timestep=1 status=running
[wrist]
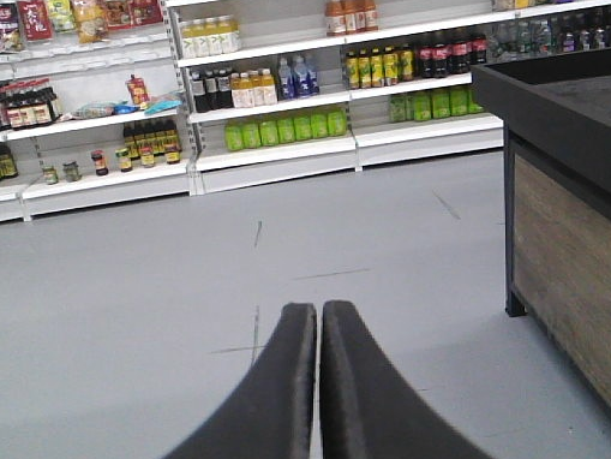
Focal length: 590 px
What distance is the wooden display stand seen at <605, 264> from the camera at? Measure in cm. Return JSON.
{"result_cm": 116}
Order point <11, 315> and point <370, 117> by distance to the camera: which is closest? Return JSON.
{"result": "point <11, 315>"}
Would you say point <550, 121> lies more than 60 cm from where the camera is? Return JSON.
{"result": true}
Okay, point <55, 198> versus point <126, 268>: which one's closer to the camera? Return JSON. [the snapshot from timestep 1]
{"result": "point <126, 268>"}
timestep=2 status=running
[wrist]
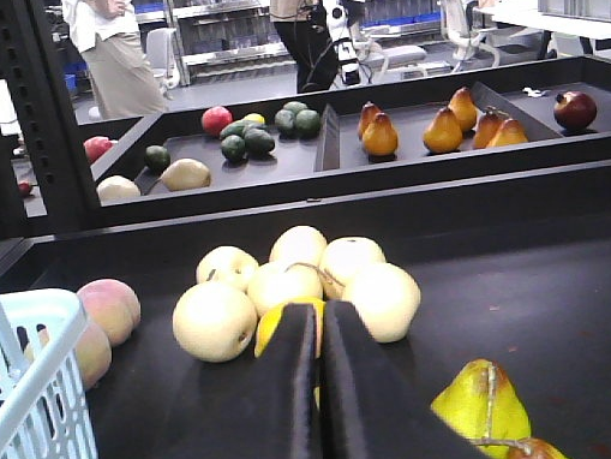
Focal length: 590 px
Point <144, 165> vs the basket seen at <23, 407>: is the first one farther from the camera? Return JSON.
{"result": true}
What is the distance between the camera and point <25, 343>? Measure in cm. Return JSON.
{"result_cm": 51}
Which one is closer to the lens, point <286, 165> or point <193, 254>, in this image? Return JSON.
{"result": "point <193, 254>"}
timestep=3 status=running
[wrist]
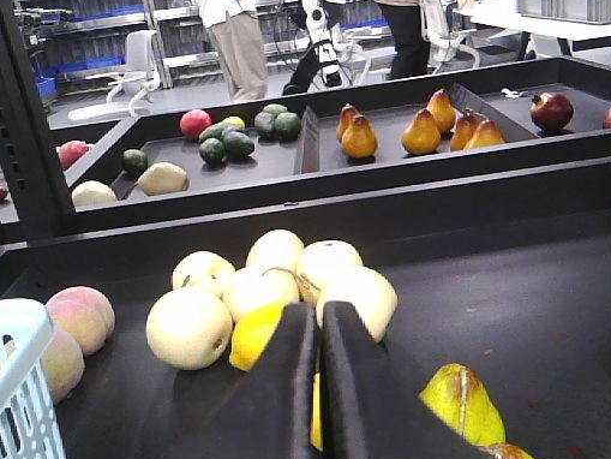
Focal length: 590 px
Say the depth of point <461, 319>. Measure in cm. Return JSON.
{"result_cm": 65}
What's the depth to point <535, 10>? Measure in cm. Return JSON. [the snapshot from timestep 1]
{"result_cm": 308}
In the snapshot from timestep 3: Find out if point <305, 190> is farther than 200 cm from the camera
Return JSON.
{"result": false}
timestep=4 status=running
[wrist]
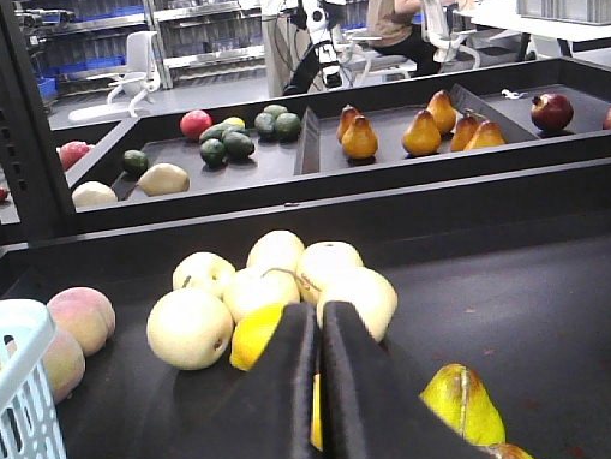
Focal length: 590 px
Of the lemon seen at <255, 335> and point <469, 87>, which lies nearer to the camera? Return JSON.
{"result": "lemon seen at <255, 335>"}
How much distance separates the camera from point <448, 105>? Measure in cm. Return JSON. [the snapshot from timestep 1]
{"result_cm": 341}
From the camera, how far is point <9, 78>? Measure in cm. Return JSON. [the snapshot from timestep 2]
{"result_cm": 80}
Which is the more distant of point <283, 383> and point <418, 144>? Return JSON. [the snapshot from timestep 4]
{"result": "point <418, 144>"}
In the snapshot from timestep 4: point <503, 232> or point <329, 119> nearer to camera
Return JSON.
{"result": "point <503, 232>"}
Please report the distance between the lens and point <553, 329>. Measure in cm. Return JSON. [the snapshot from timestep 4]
{"result_cm": 61}
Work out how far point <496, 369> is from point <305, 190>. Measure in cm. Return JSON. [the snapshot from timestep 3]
{"result_cm": 45}
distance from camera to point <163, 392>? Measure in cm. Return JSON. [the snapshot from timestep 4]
{"result_cm": 61}
